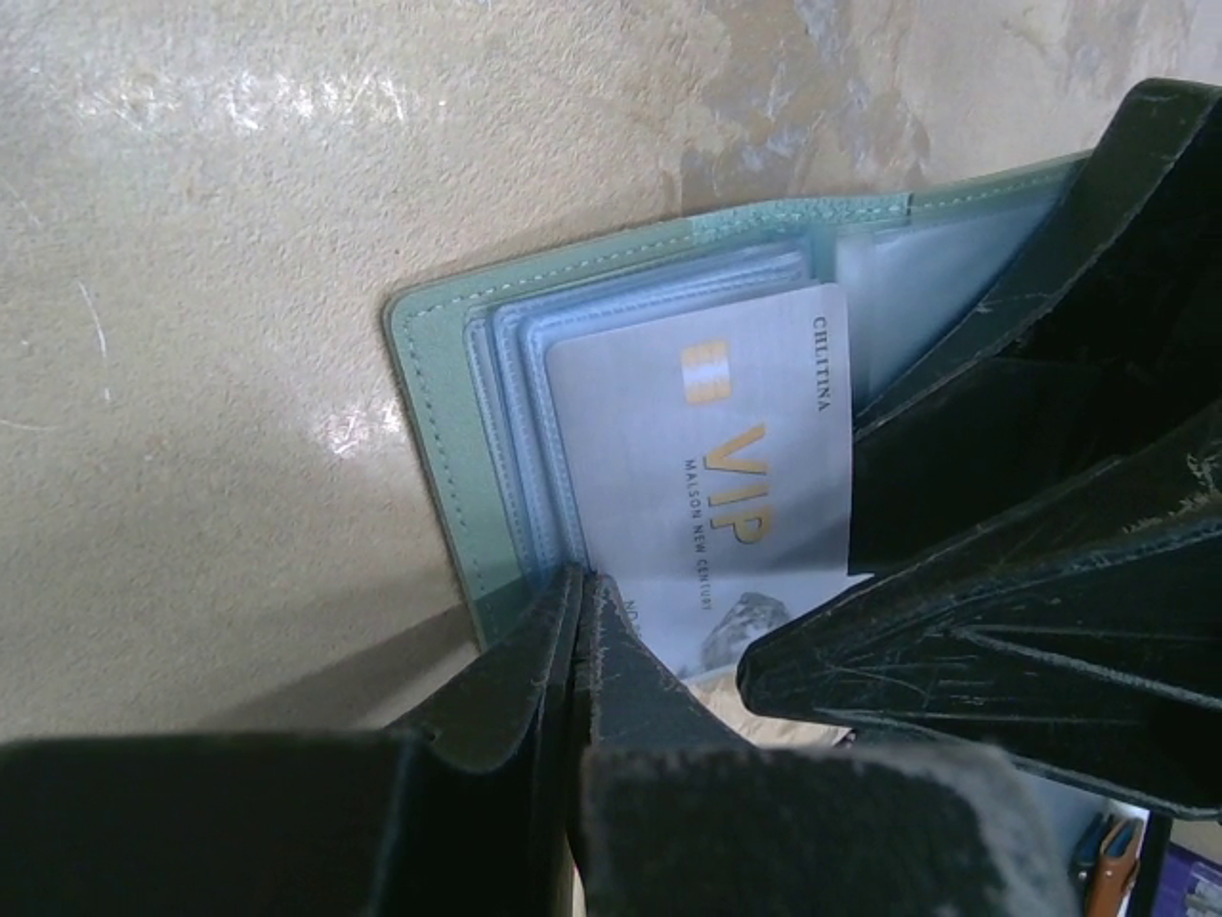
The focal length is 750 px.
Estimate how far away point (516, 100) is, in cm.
12.2
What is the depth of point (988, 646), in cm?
11.8
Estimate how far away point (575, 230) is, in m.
0.137
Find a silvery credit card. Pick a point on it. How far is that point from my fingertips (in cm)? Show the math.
Where the fingertips would meet: pixel (582, 588), depth ≈ 14.8 cm
Silvery credit card: pixel (707, 421), depth ≈ 13.6 cm
Forward = object depth - fingertip depth = 13.6 - 14.8 = -1.2 cm
Right of the fingertips ≈ 2.3 cm
Down from the fingertips ≈ -3.2 cm
Distance = √(forward² + right² + down²) = √((-1.2)² + 2.3² + (-3.2)²) = 4.1 cm
